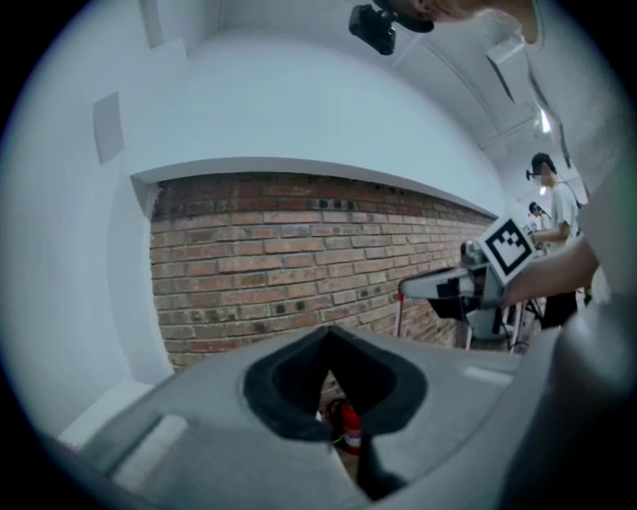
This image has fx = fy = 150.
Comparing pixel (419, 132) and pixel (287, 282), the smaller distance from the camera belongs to pixel (287, 282).
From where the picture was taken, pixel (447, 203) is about 948 mm away.
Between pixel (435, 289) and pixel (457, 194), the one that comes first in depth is pixel (435, 289).
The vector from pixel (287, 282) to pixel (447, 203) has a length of 1294 mm.
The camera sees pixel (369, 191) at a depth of 692 mm.
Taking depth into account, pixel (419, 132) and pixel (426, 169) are 286 mm apart.
